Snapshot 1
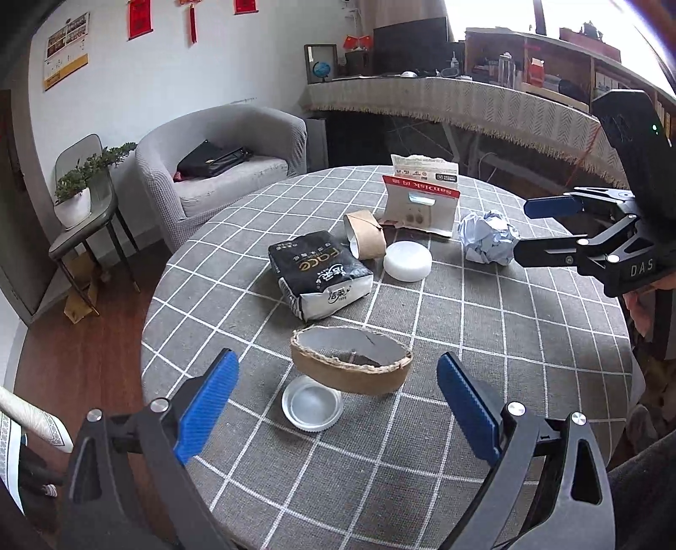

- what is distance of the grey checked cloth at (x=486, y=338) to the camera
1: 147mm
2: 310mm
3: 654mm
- 1
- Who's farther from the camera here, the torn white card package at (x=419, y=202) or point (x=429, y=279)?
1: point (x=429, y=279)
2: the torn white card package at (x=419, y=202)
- 2
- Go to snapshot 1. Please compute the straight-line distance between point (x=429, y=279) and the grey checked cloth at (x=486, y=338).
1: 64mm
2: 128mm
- 1
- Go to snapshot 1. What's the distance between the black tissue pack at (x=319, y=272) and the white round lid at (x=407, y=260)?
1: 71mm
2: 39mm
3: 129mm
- 1
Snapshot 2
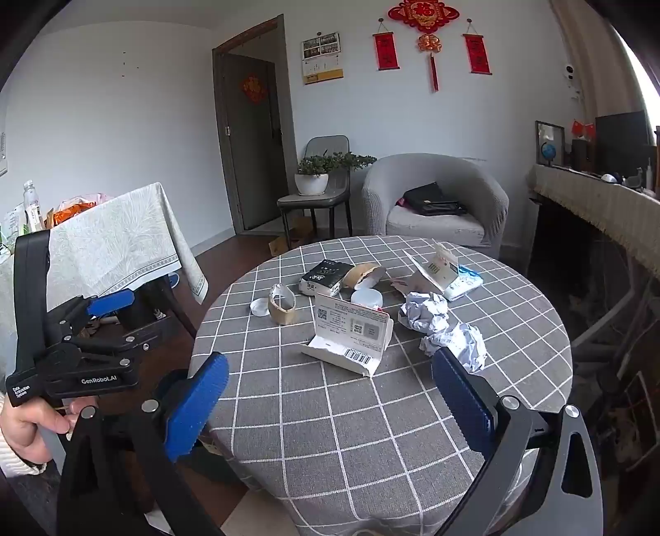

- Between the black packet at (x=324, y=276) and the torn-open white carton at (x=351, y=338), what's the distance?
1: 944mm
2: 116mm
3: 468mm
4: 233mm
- 2
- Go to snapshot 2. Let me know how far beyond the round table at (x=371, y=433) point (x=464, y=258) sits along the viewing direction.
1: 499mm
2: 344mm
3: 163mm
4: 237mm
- 4
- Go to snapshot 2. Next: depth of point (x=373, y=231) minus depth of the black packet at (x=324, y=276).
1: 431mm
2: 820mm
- 2
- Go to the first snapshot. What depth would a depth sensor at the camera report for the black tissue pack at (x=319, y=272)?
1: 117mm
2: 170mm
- 2
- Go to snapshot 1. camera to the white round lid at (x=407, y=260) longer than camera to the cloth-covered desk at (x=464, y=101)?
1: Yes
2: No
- 2
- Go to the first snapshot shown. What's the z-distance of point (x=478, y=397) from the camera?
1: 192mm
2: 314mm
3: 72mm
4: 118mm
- 3
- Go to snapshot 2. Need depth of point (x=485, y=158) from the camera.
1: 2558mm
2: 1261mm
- 2
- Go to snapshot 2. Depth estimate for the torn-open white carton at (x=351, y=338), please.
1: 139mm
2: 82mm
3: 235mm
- 3
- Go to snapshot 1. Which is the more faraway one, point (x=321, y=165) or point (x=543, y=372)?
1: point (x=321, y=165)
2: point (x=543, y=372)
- 1
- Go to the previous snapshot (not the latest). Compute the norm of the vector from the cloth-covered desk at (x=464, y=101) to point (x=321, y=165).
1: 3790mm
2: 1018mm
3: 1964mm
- 2
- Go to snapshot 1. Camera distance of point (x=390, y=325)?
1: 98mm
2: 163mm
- 2
